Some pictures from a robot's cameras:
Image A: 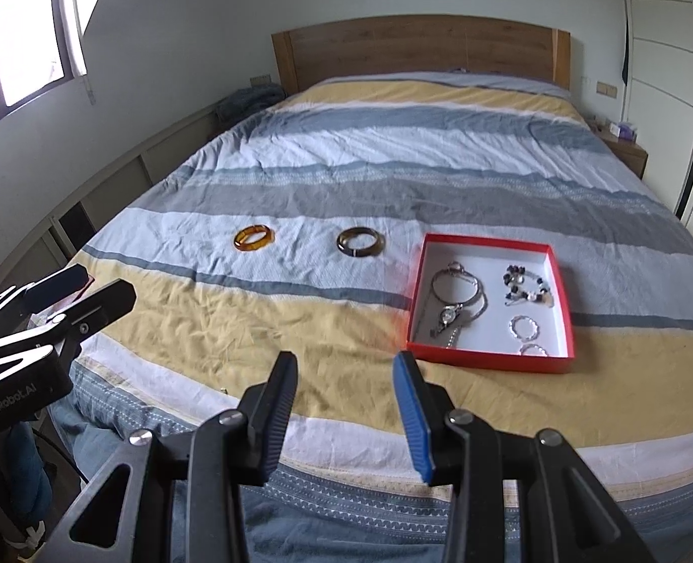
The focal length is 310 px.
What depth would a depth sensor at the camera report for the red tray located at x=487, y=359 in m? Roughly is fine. 0.31
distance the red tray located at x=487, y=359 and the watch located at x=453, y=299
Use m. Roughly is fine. 0.12
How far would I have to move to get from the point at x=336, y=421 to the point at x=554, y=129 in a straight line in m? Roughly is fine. 1.28
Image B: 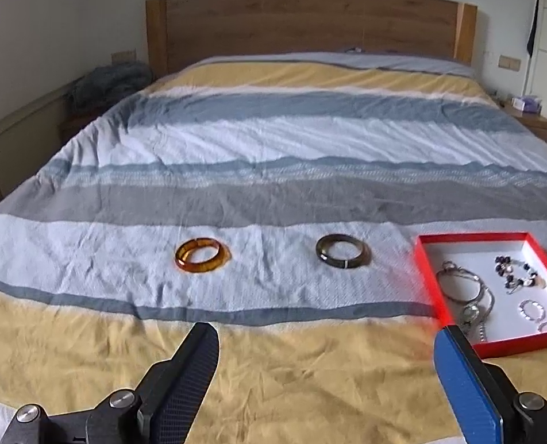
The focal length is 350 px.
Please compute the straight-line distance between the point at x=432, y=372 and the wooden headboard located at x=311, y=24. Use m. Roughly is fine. 1.82
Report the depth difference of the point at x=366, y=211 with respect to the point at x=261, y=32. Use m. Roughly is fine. -1.12
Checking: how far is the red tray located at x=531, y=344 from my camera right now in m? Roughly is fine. 0.32
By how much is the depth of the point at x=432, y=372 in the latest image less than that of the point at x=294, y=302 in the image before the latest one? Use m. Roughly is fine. 0.11
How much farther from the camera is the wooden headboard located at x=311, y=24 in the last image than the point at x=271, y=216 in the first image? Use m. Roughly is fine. 1.05
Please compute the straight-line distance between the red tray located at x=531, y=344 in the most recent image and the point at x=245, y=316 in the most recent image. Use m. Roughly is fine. 0.35
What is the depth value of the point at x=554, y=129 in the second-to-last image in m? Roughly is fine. 0.91
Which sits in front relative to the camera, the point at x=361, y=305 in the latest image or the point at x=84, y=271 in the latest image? point at x=361, y=305 in the latest image
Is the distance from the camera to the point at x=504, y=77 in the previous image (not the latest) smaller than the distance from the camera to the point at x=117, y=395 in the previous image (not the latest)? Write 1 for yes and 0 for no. 0
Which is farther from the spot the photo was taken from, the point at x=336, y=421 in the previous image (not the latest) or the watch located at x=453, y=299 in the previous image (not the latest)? watch located at x=453, y=299 in the previous image (not the latest)
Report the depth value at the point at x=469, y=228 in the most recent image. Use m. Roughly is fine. 0.54
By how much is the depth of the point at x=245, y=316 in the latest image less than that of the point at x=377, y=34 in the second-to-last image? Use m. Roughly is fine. 0.96
